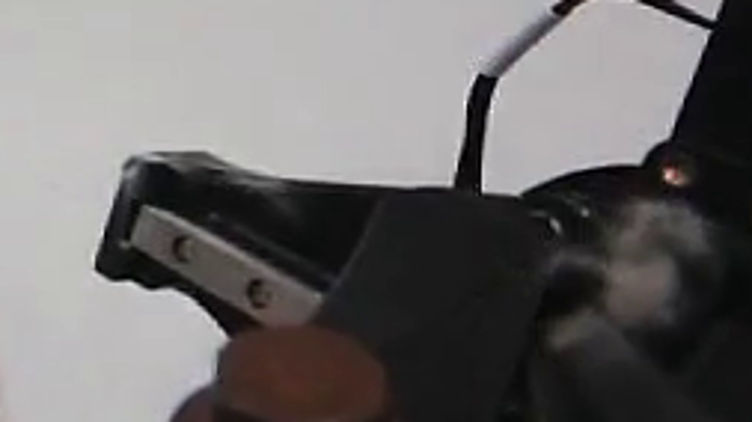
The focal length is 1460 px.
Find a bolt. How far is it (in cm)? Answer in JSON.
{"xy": [301, 396], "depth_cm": 12.3}
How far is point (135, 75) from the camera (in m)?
0.803
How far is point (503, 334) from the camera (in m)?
0.157
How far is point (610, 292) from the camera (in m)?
0.177
